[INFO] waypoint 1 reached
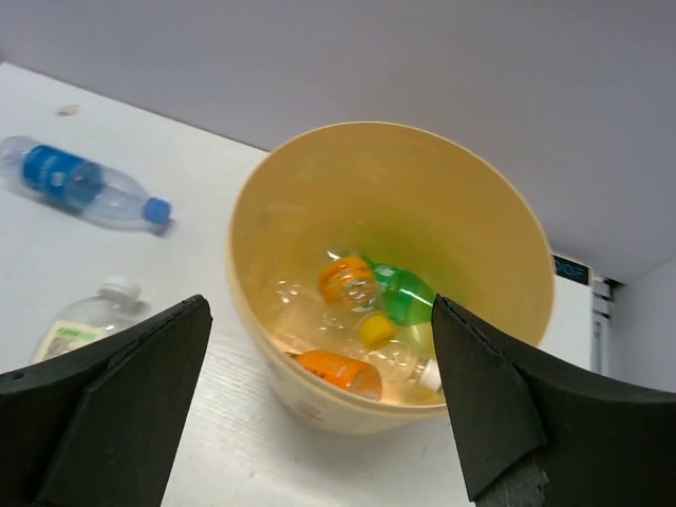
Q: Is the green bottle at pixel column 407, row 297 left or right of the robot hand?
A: Right
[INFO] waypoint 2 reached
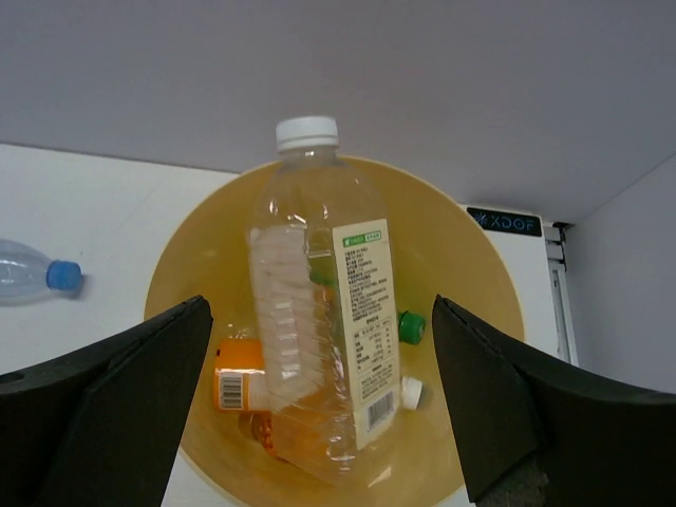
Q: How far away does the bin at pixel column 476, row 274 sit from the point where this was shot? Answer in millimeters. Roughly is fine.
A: 299 mm
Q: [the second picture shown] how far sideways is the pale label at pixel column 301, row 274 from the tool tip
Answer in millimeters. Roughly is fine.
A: 17 mm to the left
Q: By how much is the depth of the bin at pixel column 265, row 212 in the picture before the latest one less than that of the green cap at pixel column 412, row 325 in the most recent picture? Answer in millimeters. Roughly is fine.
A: 54 mm
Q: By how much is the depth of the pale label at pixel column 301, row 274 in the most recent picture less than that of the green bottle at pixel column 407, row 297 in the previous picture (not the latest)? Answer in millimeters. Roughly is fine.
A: 187 mm
